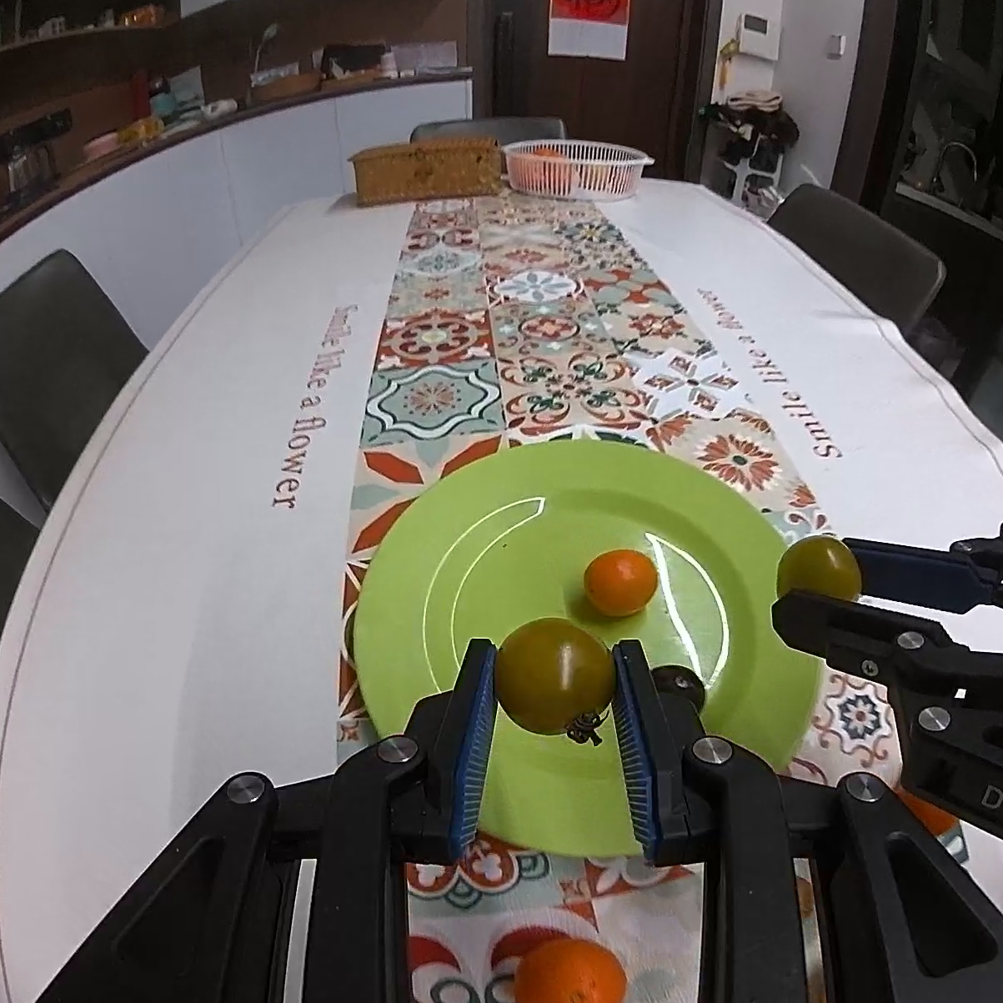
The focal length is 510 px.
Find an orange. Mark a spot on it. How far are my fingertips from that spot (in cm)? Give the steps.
Where the fingertips would meet: at (552, 657), depth: about 13.1 cm
Orange: at (621, 581), depth: about 22.8 cm
Ahead = object depth - fingertip depth = 22.8 - 13.1 = 9.7 cm
Right of the fingertips: about 3.1 cm
Down from the fingertips: about -0.9 cm
Straight-line distance = sqrt(ahead^2 + right^2 + down^2) = sqrt(9.7^2 + 3.1^2 + (-0.9)^2) = 10.2 cm
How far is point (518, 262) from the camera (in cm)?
53.4
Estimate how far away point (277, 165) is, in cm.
126.8
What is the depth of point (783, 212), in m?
0.70
